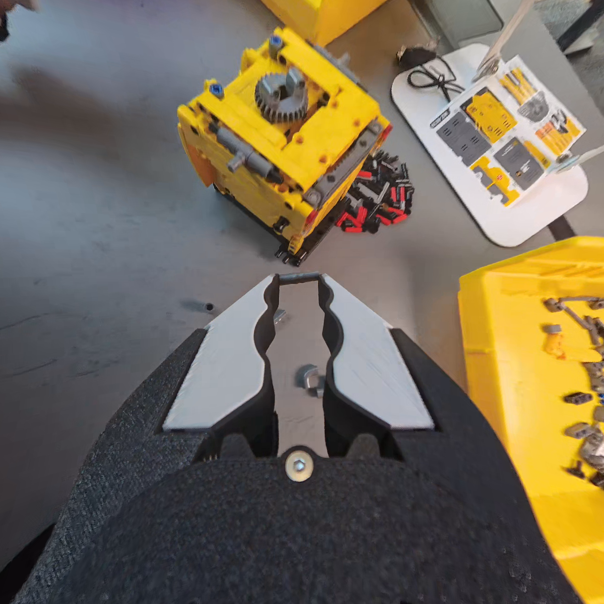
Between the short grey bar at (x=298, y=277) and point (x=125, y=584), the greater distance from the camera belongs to the short grey bar at (x=298, y=277).
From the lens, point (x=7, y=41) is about 8.7 in away.
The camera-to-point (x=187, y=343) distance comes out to 3.4 in.
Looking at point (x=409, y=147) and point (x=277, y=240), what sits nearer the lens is point (x=277, y=240).
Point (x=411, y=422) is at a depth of 2.5 in.
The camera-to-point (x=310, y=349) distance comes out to 8.6 in.
